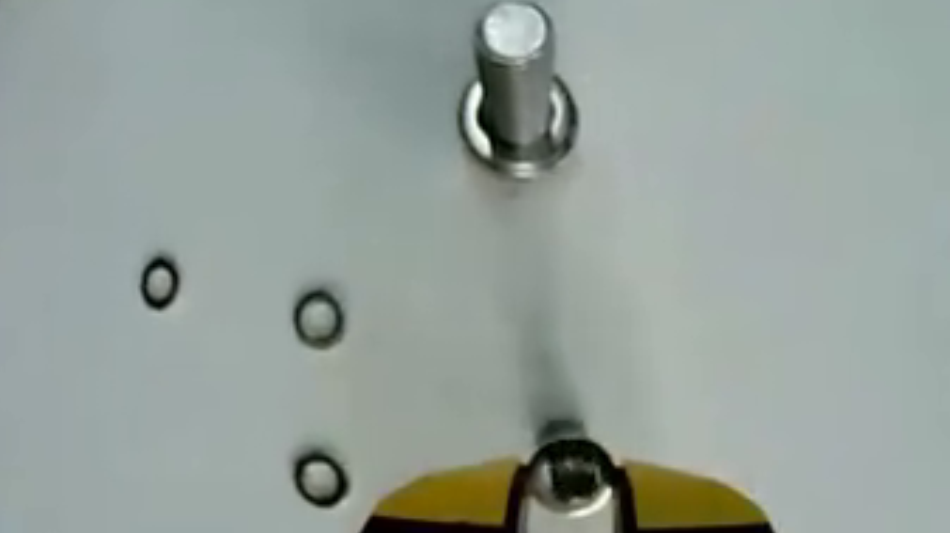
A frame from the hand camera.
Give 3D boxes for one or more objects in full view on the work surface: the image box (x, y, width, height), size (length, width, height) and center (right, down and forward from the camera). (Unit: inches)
- silver metal bolt: [462, 3, 116, 175], [1.4, 1.0, 2.6], [0.5, -1.7, 6.3] in

